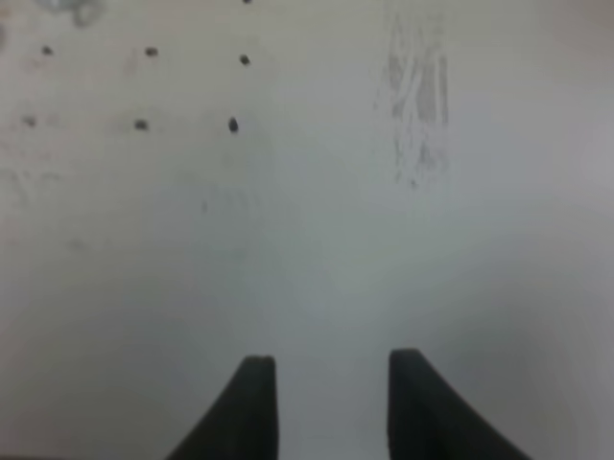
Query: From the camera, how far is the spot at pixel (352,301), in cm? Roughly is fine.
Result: 37 cm
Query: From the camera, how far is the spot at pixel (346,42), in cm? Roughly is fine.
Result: 47 cm
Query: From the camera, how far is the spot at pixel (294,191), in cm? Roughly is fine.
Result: 41 cm
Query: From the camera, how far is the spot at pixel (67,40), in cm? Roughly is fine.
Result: 48 cm
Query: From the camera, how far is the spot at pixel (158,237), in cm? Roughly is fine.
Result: 40 cm
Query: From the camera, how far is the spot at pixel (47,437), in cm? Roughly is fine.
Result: 34 cm
